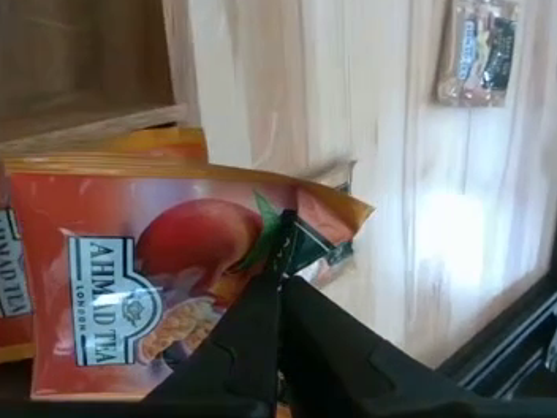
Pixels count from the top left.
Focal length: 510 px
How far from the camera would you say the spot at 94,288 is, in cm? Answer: 9.5 cm
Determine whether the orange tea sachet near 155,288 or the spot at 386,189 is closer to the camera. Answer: the orange tea sachet near 155,288
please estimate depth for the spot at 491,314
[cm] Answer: 45.5 cm
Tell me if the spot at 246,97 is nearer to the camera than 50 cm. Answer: yes
